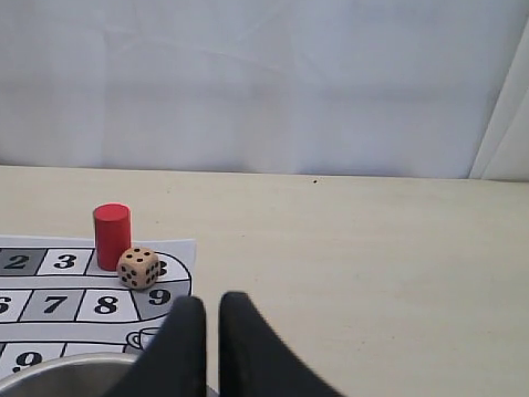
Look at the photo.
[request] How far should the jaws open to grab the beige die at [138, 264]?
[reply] 3.8 cm
